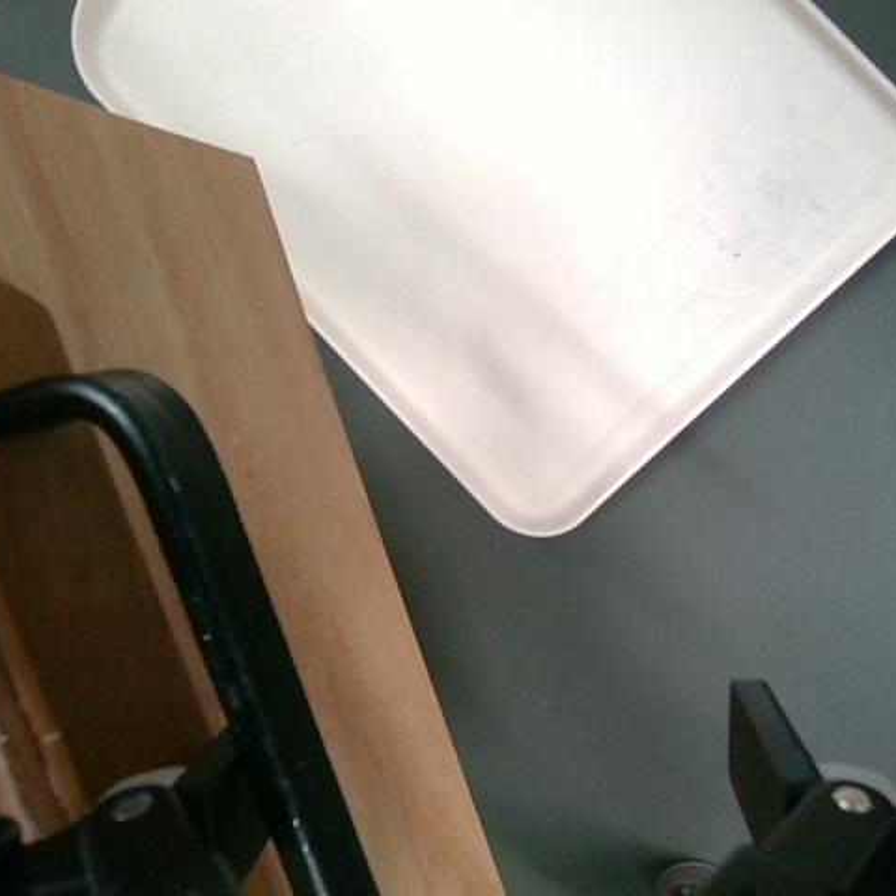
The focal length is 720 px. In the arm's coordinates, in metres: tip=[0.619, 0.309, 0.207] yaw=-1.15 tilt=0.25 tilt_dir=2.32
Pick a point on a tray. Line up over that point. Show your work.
Tray: at (557, 213)
Going straight down, the gripper lands at: (640, 466)
Offset right in the picture ≈ -0.040 m
Offset up in the picture ≈ 0.123 m
Picture right, in the arm's axes = (cos(yaw), sin(yaw)) = (cos(-1.15), sin(-1.15)) = (0.408, -0.913)
Picture up, in the arm's axes = (-sin(yaw), cos(yaw)) = (0.913, 0.408)
Move = offset right * picture right + offset up * picture up = -0.040 * (0.408, -0.913) + 0.123 * (0.913, 0.408) = (0.096, 0.087) m
Target = tip + move = (0.619, 0.309) + (0.096, 0.087) = (0.715, 0.396) m
Distance to move = sqrt(0.096^2 + 0.087^2) = 0.130 m
Lined up before moving (within 0.02 m)? 0.130 >= 0.02, so no
